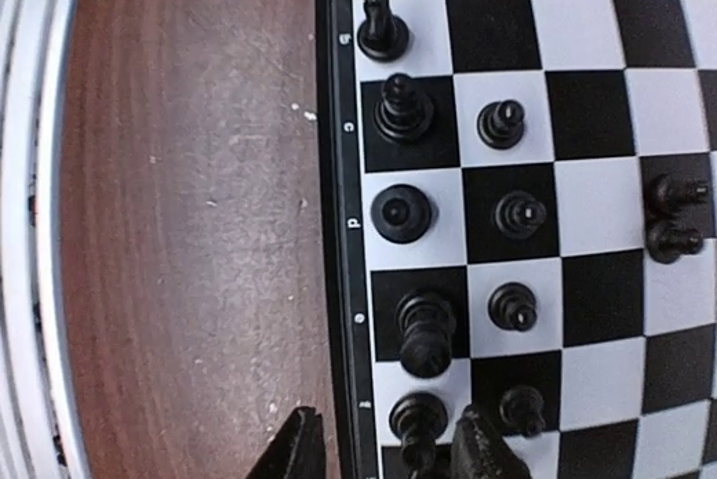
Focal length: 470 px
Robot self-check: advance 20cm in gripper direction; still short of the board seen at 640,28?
no

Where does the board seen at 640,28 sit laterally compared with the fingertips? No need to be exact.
0.09m right

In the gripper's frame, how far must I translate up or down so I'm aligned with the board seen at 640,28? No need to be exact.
0.08m up

